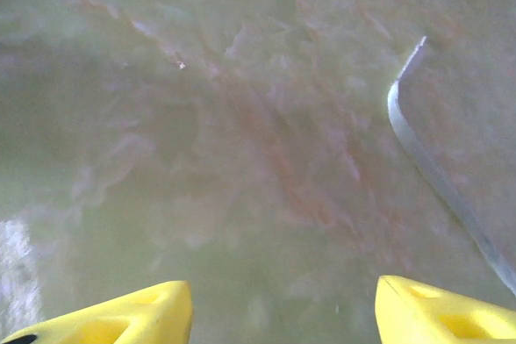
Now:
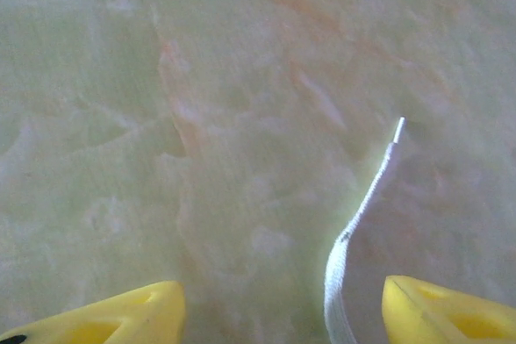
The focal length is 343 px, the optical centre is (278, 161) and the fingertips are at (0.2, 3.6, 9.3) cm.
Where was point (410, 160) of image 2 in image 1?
[430, 57]
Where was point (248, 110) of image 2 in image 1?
[340, 26]
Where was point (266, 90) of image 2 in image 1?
[348, 18]
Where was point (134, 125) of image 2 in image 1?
[288, 27]
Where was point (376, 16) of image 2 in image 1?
out of view
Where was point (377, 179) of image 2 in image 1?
[410, 62]
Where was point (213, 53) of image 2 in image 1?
[320, 0]
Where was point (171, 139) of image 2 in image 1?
[305, 36]
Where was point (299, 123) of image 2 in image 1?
[366, 34]
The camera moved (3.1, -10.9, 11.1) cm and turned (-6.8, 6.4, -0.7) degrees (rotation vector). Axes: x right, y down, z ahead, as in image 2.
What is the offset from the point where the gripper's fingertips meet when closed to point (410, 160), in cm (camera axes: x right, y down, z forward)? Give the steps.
Same point in image 1: (430, 57)
Lens distortion: small
Without the rotation = (430, 57) rotated by (6.8, -6.4, 0.7) degrees = (393, 18)
Shift in y = 18 - 160 = -142 px
Pixels from centre = 18 - 161 = -143 px
Depth = (focal length × move down - pixels from centre × move ahead) / shift = (343 × (-10.9) - (-143) × 11.1) / (-142) = (-3738.7 - (-1587.3)) / (-142) = -2151.4 / (-142) = 15.2 cm
Right of the camera = (x - centre x) × depth / focal length = (410 - 278) × 15.2 / 343 = 5.8 cm
Down from the camera = (y - centre y) × depth / focal length = (160 - 161) × 15.2 / 343 = 0.0 cm
From the fingertips = (right, down, depth) - fingertips = (5.8, 0.0, 15.2) - (0.2, 3.6, 9.3) = (5.6, -3.6, 5.9) cm
Would the fingertips close on that exact spot? no
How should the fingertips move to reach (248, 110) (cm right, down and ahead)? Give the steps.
Same point in image 1: (340, 26)
Lens distortion: small
Without the rotation = (340, 26) rotated by (6.8, -6.4, 0.7) degrees = (305, -21)
Shift in y = -21 - 110 = -131 px
Pixels from centre = -21 - 161 = -182 px
Depth = (focal length × move down - pixels from centre × move ahead) / shift = (343 × (-10.9) - (-182) × 11.1) / (-131) = (-3738.7 - (-2020.2)) / (-131) = -1718.5 / (-131) = 13.1 cm
Right of the camera = (x - centre x) × depth / focal length = (248 - 278) × 13.1 / 343 = -1.1 cm
Down from the camera = (y - centre y) × depth / focal length = (110 - 161) × 13.1 / 343 = -1.9 cm
From the fingertips = (right, down, depth) - fingertips = (-1.1, -1.9, 13.1) - (0.2, 3.6, 9.3) = (-1.3, -5.5, 3.8) cm
Would the fingertips close on that exact spot? no
